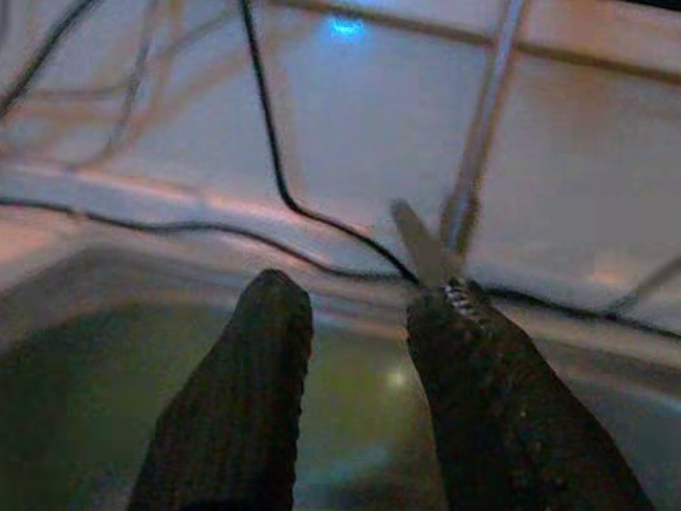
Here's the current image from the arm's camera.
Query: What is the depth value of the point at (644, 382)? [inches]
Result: It's 14.6 inches away.
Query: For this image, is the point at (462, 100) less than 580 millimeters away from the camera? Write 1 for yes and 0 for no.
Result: 1
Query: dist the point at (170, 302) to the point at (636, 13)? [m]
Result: 0.363 meters or so.
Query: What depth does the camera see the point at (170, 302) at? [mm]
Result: Roughly 361 millimeters from the viewpoint.
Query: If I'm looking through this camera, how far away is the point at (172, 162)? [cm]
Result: 44.8 centimeters.
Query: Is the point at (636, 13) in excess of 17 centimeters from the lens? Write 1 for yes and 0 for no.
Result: 1
